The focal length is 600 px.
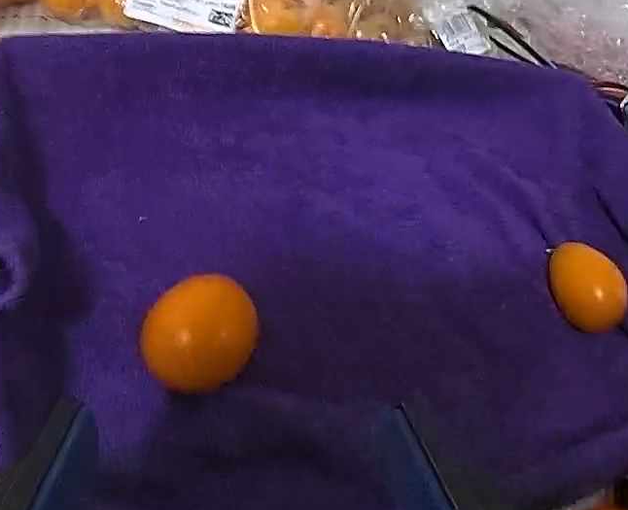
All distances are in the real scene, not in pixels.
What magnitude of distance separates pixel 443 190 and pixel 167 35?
14.2 centimetres

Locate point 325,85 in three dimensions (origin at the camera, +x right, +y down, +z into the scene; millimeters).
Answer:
(6, -80, 273)

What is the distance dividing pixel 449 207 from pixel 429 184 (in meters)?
0.01

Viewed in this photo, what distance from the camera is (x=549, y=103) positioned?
1.058ft

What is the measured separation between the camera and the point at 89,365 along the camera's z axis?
0.556 ft

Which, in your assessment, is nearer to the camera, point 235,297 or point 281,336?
point 235,297

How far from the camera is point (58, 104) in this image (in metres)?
0.21

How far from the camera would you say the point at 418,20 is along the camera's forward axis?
1.038 ft

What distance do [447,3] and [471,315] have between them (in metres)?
0.20

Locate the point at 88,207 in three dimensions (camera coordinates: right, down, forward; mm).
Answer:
(-82, -18, 207)

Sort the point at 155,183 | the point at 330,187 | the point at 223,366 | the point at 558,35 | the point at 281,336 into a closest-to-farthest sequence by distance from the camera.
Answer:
1. the point at 223,366
2. the point at 281,336
3. the point at 155,183
4. the point at 330,187
5. the point at 558,35

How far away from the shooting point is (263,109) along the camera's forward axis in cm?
26.2

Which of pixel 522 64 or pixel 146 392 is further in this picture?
pixel 522 64

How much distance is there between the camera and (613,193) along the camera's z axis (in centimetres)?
30.3

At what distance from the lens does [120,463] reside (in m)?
0.15

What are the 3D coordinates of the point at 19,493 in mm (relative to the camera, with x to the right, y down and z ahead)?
(-43, 36, 77)

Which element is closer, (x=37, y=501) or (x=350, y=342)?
(x=37, y=501)

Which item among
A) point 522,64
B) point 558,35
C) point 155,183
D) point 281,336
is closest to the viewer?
point 281,336

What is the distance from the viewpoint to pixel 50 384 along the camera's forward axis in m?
0.15

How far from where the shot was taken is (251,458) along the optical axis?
0.554 feet

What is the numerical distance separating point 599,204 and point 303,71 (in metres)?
0.18

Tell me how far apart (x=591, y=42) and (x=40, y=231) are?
0.39m

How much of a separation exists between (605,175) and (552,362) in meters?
0.14
